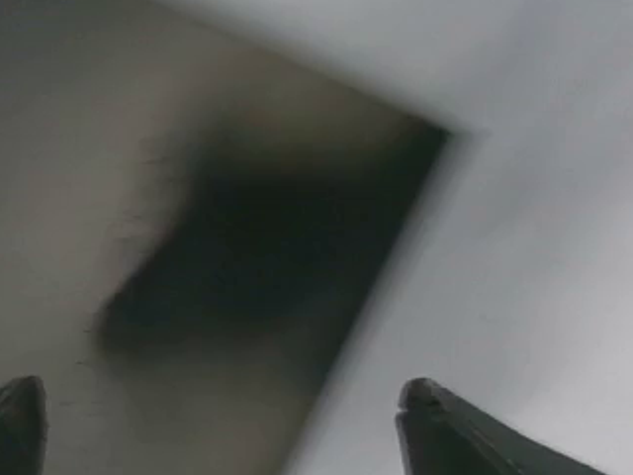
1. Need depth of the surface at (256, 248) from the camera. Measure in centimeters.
around 15.8 cm
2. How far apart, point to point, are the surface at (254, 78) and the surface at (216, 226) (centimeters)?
around 3.0 cm
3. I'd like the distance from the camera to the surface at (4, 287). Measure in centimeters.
around 16.5 cm
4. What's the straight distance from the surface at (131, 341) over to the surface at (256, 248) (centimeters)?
around 3.5 cm
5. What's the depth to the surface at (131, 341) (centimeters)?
around 16.5 cm
